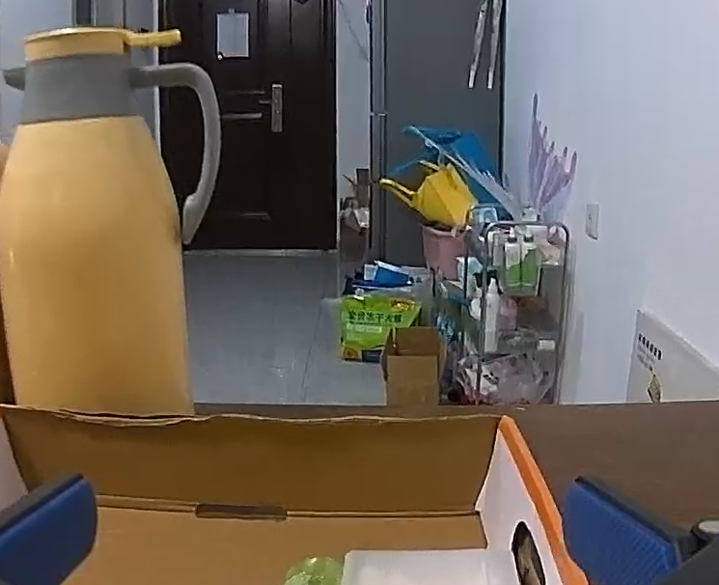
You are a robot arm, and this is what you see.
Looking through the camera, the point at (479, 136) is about 2.98 metres away.
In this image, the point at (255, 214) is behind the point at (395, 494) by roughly 4.35 metres.
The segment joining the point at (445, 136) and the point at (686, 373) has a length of 1.64 metres.
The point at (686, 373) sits 1.24 metres from the camera.
